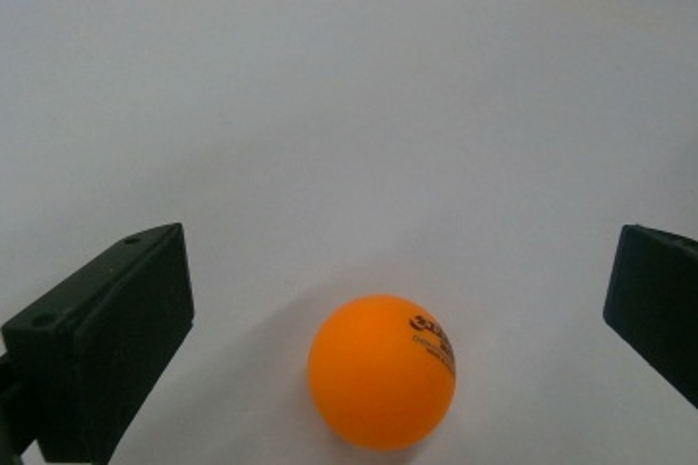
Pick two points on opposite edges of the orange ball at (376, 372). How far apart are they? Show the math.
Real size ≈ 3.8 cm
Endpoints: (307, 372), (454, 372)
Apparent size = 454 - 307 = 147 px
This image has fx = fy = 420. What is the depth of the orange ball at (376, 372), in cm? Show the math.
Depth = focal length · real size / apparent size = 420 · 3.8 / 147 = 10.9 cm
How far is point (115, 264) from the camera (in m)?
0.07
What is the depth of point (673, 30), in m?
0.30
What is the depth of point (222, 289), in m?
0.14
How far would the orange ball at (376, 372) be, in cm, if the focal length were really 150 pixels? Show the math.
Depth = focal length · real size / apparent size = 150 · 3.8 / 147 = 3.9 cm
